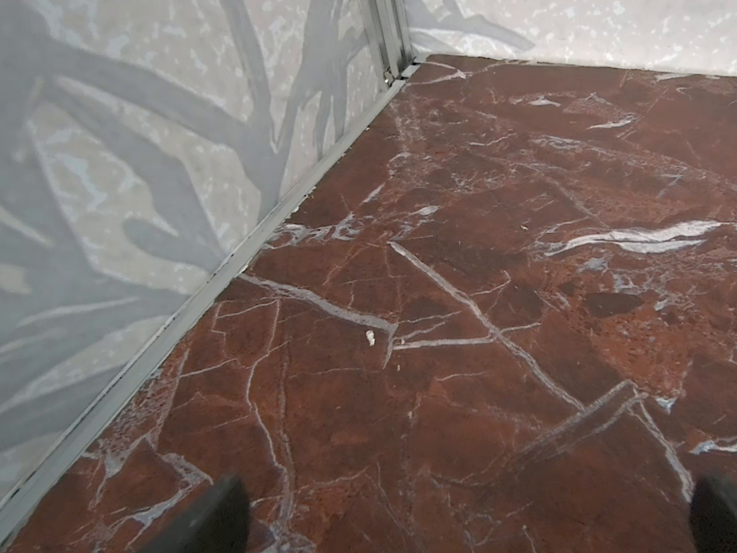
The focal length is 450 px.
How far is the spot at pixel (152, 449) from where the picture was taken?
[A] 0.232 m
[B] 0.392 m
A

How far is the spot at pixel (138, 11) from where the picture was taken?
[A] 0.292 m
[B] 0.161 m
A

How far is the spot at pixel (344, 389) from where the picture was taken?
[A] 1.074 m
[B] 0.489 m
[C] 0.222 m
[D] 2.361 m
C

How far is the spot at pixel (420, 118) from where the picture was taken?
[A] 0.229 m
[B] 0.557 m
[C] 0.357 m
[D] 0.147 m
C

How far is the spot at pixel (389, 167) from where the picture was taken?
[A] 0.324 m
[B] 0.157 m
A

How far is the spot at pixel (666, 533) from where the picture was taken?
[A] 0.425 m
[B] 0.249 m
[C] 0.146 m
C

How far from the camera would you say the spot at pixel (27, 442) is?
[A] 0.192 m
[B] 0.300 m
[C] 0.078 m
[D] 0.123 m
B

Estimate the real-world distance between the spot at pixel (420, 118) and the spot at pixel (666, 533).
[A] 0.555 m
[B] 0.300 m
[C] 1.902 m
[D] 1.028 m
B

